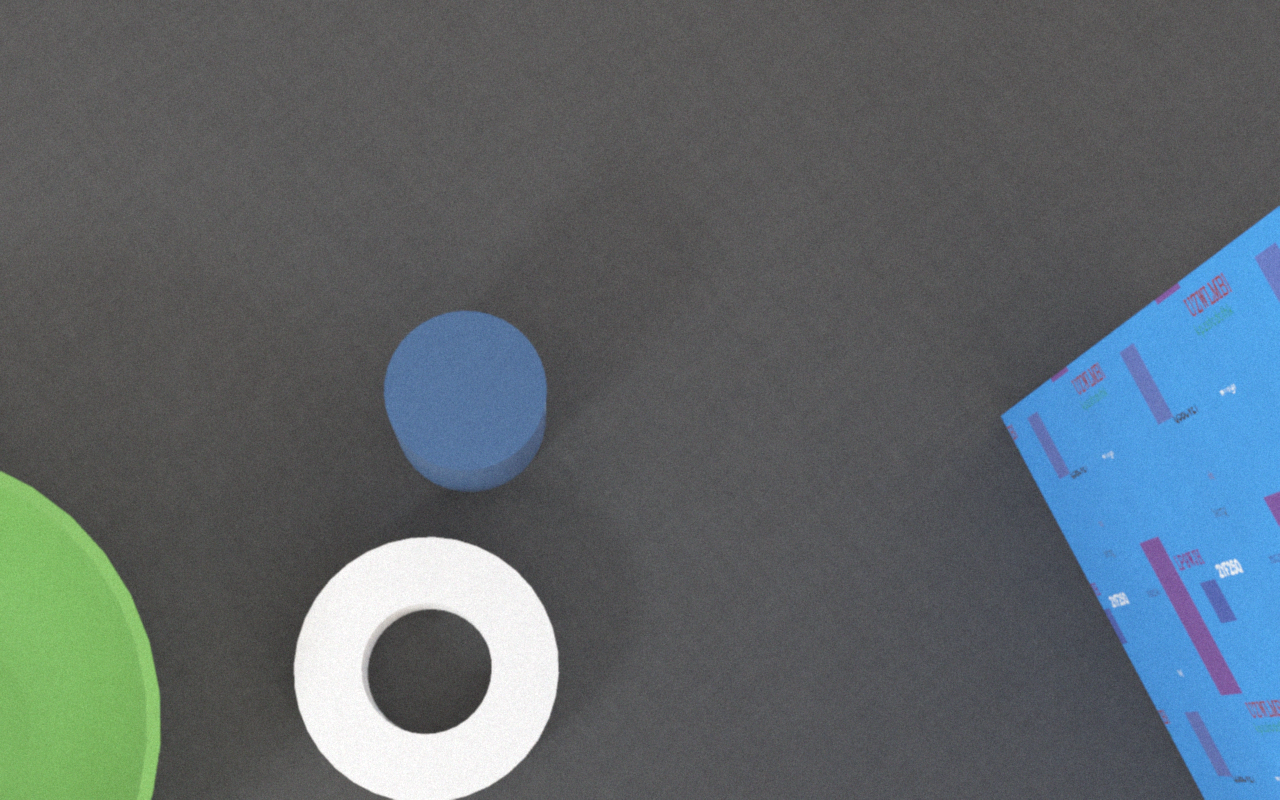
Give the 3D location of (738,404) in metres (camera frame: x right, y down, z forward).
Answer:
(0.026, 0.001, 0.530)

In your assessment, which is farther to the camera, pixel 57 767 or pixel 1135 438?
pixel 57 767

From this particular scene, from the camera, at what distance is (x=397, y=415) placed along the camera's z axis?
0.485 m

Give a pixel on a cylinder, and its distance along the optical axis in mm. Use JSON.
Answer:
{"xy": [467, 400], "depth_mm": 487}

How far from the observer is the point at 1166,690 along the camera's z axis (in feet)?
1.659

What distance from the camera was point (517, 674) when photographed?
495 mm

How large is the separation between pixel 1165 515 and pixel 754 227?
143mm

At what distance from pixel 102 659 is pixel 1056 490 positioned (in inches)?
9.52

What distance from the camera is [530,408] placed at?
487mm

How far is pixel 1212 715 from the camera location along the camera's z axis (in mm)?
481

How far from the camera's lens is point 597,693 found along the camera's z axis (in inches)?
20.25

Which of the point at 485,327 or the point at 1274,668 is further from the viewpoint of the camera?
the point at 485,327

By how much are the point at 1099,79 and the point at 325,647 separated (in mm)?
257

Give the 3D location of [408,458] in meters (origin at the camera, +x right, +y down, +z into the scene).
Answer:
(-0.059, 0.015, 0.517)

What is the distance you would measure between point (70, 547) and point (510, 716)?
112 mm

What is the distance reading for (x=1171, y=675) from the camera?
19.55 inches

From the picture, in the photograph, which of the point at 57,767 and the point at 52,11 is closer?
the point at 57,767

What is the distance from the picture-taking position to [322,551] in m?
0.517
